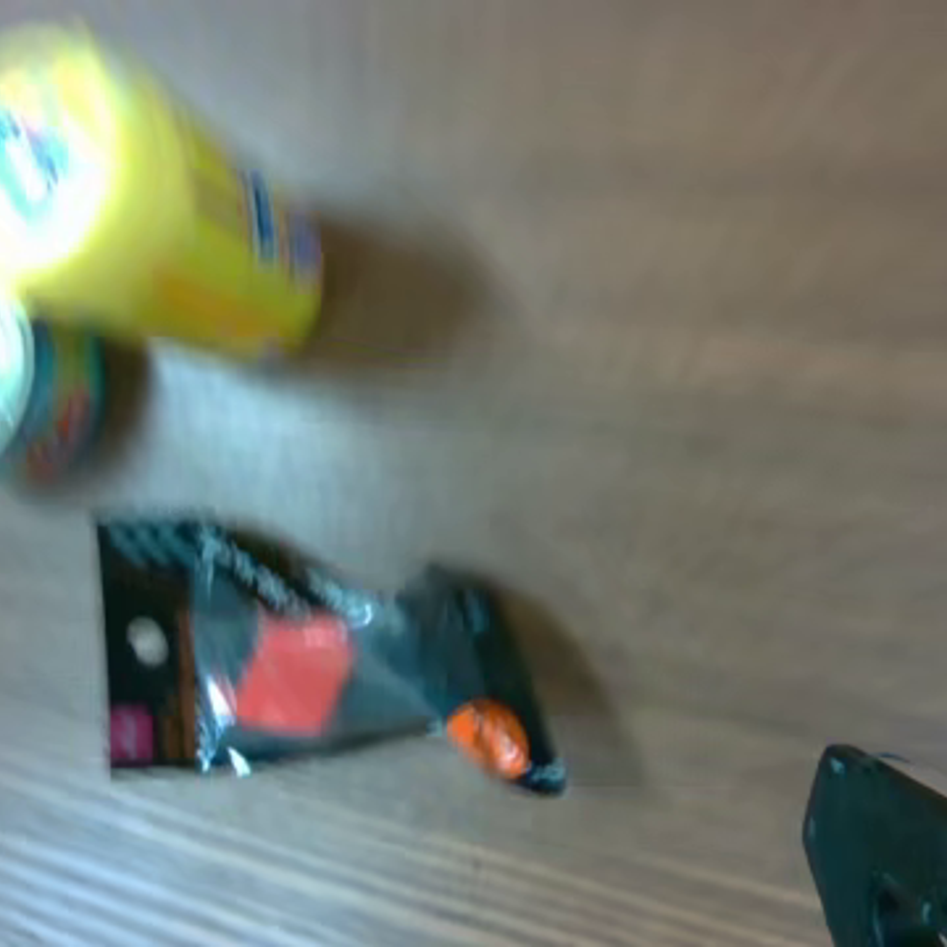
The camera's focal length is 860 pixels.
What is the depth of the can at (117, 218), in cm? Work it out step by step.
True span ≈ 5.3 cm
Endpoints: (39, 306), (200, 126)
Apparent span = √((200 - 39)² + (306 - 126)²) = 241 px
Distance = focal length × true span / apparent span = 860 × 5.3 / 241 = 18.9 cm
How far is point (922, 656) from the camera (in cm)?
19.3
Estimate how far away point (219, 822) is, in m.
0.255
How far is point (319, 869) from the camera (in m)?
0.243
